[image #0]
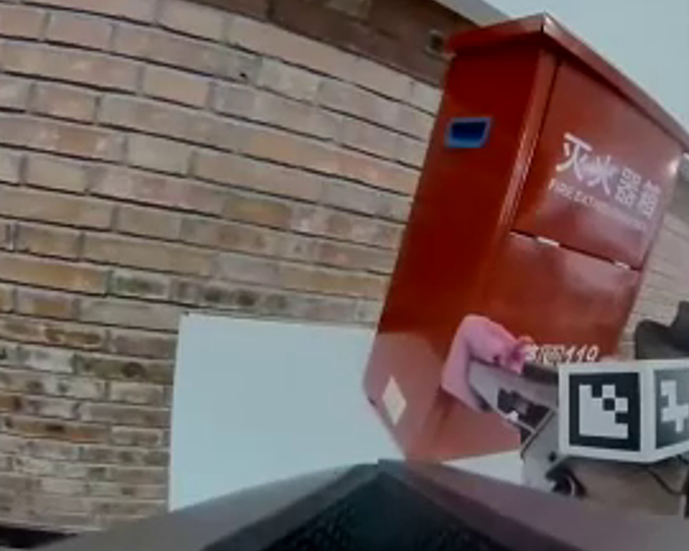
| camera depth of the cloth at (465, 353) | 377 mm |
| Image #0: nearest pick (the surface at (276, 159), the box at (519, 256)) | The box at (519, 256) |
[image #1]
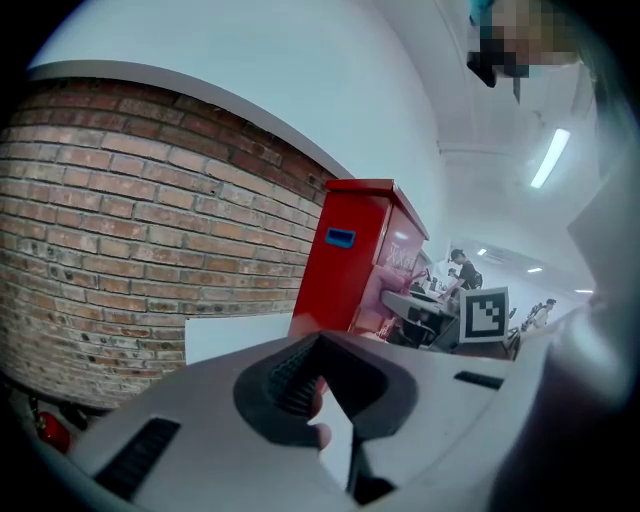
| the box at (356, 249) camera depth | 294 mm |
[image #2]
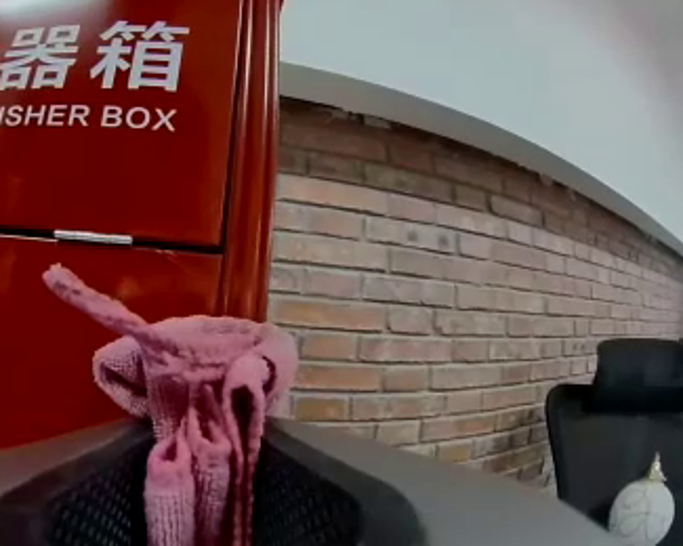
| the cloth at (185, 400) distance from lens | 76 mm |
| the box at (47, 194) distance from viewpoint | 97 mm |
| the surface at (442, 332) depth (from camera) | 741 mm |
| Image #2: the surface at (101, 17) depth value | 108 mm |
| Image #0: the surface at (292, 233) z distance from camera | 737 mm |
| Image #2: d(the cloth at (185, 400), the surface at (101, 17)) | 195 mm |
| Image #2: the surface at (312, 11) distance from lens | 514 mm |
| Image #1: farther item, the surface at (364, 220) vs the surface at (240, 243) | The surface at (240, 243) |
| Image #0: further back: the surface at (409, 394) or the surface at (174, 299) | The surface at (174, 299) |
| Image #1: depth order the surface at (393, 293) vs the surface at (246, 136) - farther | The surface at (246, 136) |
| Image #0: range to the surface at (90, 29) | 508 mm |
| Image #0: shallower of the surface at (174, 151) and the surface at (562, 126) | The surface at (562, 126) |
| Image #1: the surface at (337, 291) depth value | 315 mm |
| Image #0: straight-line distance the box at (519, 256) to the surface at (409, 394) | 217 mm |
